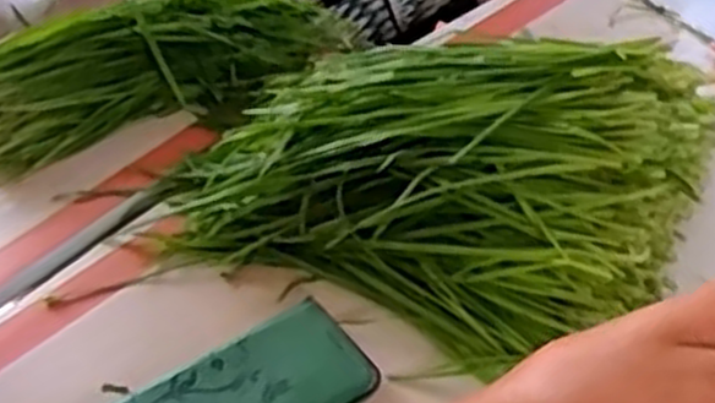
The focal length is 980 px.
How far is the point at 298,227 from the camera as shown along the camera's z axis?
597 mm

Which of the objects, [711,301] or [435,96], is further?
[435,96]

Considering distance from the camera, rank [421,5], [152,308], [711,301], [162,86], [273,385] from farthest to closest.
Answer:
[421,5], [162,86], [152,308], [273,385], [711,301]

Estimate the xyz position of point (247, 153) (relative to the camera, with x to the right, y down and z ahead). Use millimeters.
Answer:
(-72, -32, 650)

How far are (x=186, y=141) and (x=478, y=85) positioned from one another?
261mm

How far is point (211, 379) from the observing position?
1.776ft

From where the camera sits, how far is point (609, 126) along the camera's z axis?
53.6 cm

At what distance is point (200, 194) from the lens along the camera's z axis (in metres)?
0.662

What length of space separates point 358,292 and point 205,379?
4.39 inches

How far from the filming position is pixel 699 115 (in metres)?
0.608

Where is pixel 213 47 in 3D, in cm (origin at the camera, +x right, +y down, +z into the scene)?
(-11.3, -12.2, 77.8)

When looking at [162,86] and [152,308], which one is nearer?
[152,308]

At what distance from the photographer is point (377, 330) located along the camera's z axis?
57.4cm

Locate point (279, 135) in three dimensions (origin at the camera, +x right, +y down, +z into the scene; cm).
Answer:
(-5.1, -4.3, 64.3)

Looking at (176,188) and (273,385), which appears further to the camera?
(176,188)

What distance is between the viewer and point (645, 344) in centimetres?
24.0

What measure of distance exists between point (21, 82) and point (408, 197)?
0.327 metres

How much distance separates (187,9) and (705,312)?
23.98 inches

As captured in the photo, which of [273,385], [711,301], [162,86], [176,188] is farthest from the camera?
[162,86]

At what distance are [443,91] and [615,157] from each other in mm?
112

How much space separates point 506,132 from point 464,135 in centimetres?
2.7

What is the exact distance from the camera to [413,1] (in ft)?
3.575

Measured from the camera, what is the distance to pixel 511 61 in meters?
0.576
